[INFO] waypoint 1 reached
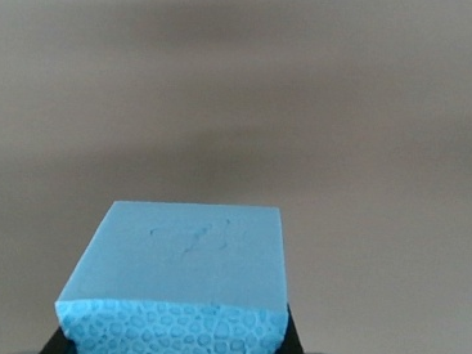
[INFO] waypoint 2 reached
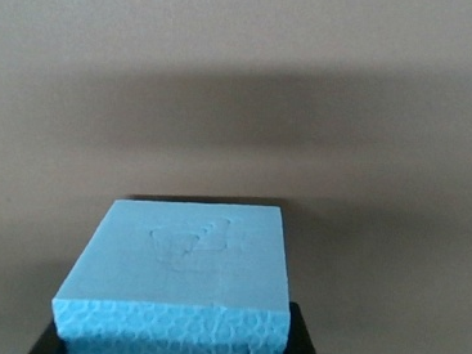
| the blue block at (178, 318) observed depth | 12.5 centimetres |
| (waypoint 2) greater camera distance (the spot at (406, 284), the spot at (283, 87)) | the spot at (406, 284) |
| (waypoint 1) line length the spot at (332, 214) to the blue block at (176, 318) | 22.3 centimetres |
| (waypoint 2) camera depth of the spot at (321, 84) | 18.5 centimetres |
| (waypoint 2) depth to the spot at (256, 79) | 18.4 centimetres |
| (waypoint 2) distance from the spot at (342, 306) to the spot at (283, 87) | 9.8 centimetres |
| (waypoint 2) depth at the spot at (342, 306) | 21.9 centimetres |
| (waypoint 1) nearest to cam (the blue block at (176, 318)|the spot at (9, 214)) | the blue block at (176, 318) |
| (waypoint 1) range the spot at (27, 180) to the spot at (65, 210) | 3.1 centimetres |
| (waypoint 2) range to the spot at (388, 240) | 21.1 centimetres |
